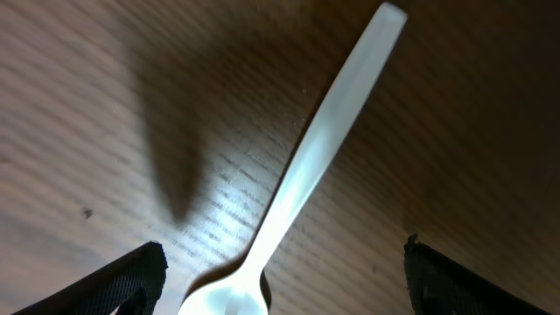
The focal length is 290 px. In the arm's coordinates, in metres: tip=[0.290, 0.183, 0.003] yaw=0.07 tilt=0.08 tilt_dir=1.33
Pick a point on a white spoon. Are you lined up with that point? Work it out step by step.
White spoon: pixel (230, 297)
Going straight down, the gripper lands at: (278, 232)
Error right in the picture: about -0.019 m
Error up in the picture: about -0.031 m
Picture right, in the arm's axes = (cos(yaw), sin(yaw)) = (cos(0.07), sin(0.07)) = (0.998, 0.070)
Picture up, in the arm's axes = (-sin(yaw), cos(yaw)) = (-0.070, 0.998)
Move = error right * picture right + error up * picture up = -0.019 * (0.998, 0.070) + (-0.031) * (-0.070, 0.998) = (-0.017, -0.032) m
Target = tip + move = (0.290, 0.183) + (-0.017, -0.032) = (0.273, 0.151) m
Length of the move = sqrt((-0.017)^2 + (-0.032)^2) = 0.036 m
Lined up (within 0.02 m)? 0.036 >= 0.02, so no
